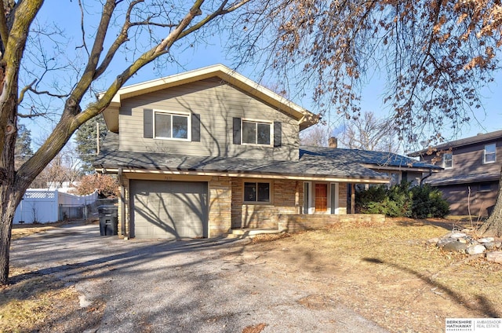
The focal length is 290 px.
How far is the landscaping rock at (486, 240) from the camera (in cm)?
600.4
